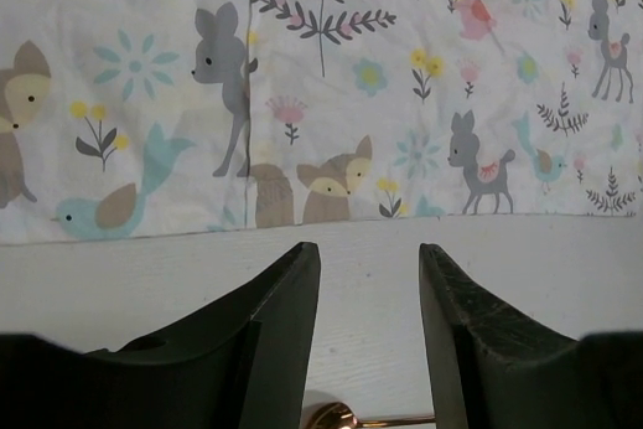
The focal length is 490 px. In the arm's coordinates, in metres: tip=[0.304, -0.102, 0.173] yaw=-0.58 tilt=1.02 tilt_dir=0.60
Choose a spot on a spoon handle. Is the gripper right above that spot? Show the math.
Spoon handle: at (415, 420)
Spot straight below the gripper: (230, 231)
Gap right in the image ≈ 0.141 m
Gap up in the image ≈ -0.149 m
Image right, in the arm's axes = (cos(yaw), sin(yaw)) = (cos(-0.58), sin(-0.58)) = (0.836, -0.548)
Image up, in the arm's axes = (-sin(yaw), cos(yaw)) = (0.548, 0.836)
Move = gap right × image right + gap up × image up = 0.141 × (0.836, -0.548) + (-0.149) × (0.548, 0.836) = (0.036, -0.202) m
Goal = tip + move = (0.304, -0.102) + (0.036, -0.202) = (0.340, -0.304) m
Distance to move = √(0.036² + (-0.202)²) = 0.205 m
Lined up (within 0.02 m)? 0.205 ≥ 0.02, so no
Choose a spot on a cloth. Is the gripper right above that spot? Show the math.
Cloth: at (424, 56)
Spot straight below the gripper: (230, 231)
Gap right in the image ≈ 0.139 m
Gap up in the image ≈ 0.125 m
Image right, in the arm's axes = (cos(yaw), sin(yaw)) = (cos(-0.58), sin(-0.58)) = (0.836, -0.548)
Image up, in the arm's axes = (-sin(yaw), cos(yaw)) = (0.548, 0.836)
Move = gap right × image right + gap up × image up = 0.139 × (0.836, -0.548) + 0.125 × (0.548, 0.836) = (0.185, 0.028) m
Goal = tip + move = (0.304, -0.102) + (0.185, 0.028) = (0.489, -0.074) m
Distance to move = √(0.185² + 0.028²) = 0.187 m
Lined up (within 0.02 m)? 0.187 ≥ 0.02, so no
